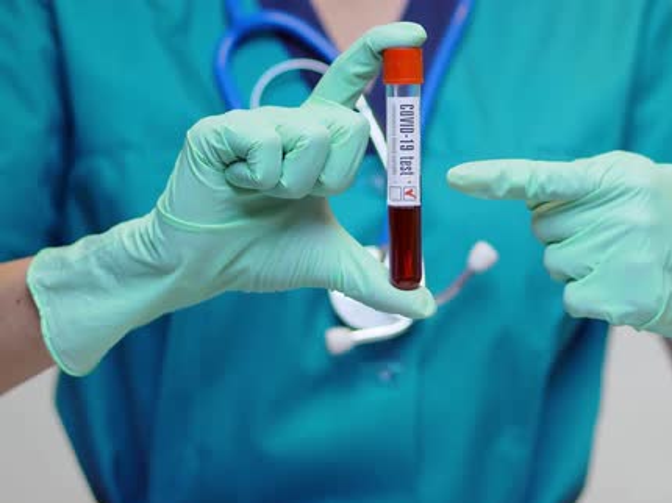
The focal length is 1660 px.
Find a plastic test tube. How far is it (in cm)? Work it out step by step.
Location: (405, 166)
Endpoints: (402, 50), (405, 288)
Size in pixels = √((405 - 402)² + (288 - 50)²) = 238 px
Actual size ≈ 9.6 cm
Distance from the camera = focal length × actual size / size in pixels = 1660 × 9.6 / 238 = 67.0 cm
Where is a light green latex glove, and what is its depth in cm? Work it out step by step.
Location: (232, 221)
Endpoints: (44, 336), (422, 39)
Size in pixels = √((422 - 44)² + (336 - 39)²) = 481 px
Actual size ≈ 20.0 cm
Distance from the camera = focal length × actual size / size in pixels = 1660 × 20.0 / 481 = 69.0 cm
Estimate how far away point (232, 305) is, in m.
0.764
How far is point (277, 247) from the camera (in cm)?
69.9
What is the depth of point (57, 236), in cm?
77.7
